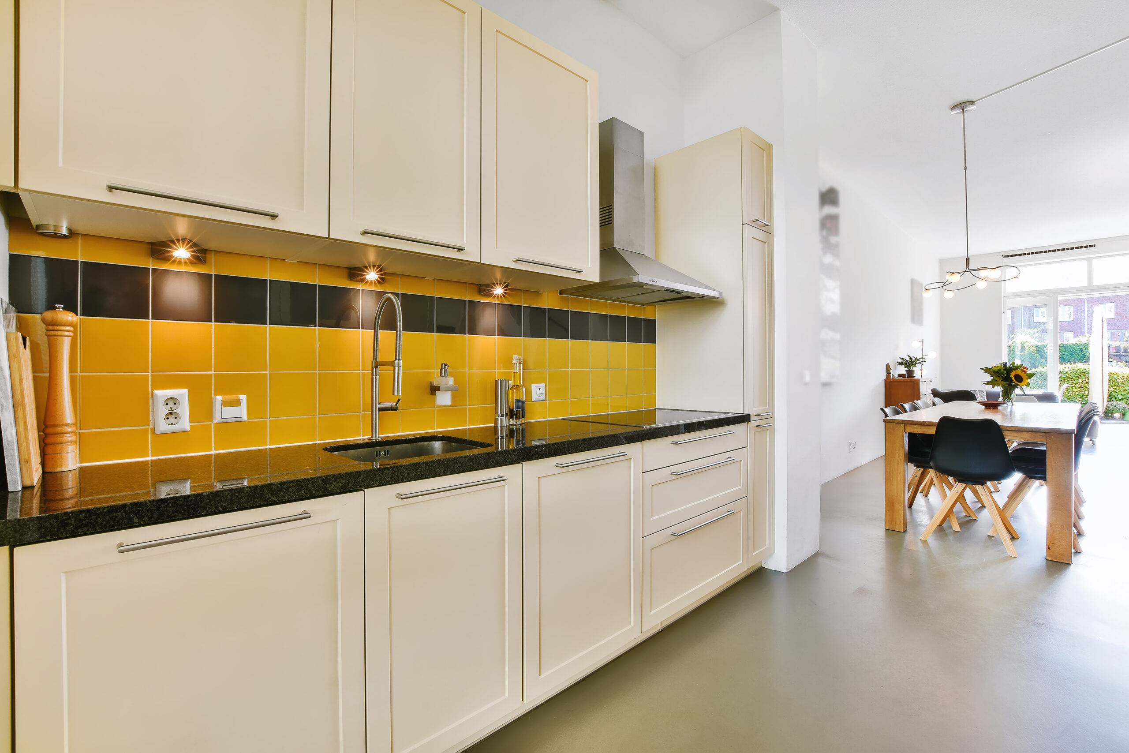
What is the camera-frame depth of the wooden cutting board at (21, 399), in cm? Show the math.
Opposite edges: (16, 332), (32, 486)
Real size across the view ≈ 33.6 cm
Size in pixels = √((32 − 16)² + (486 − 332)²) = 155 px
Focal length ≈ 510 px
Depth = focal length × real size ÷ size in pixels = 510 × 33.6 ÷ 155 = 110.6 cm
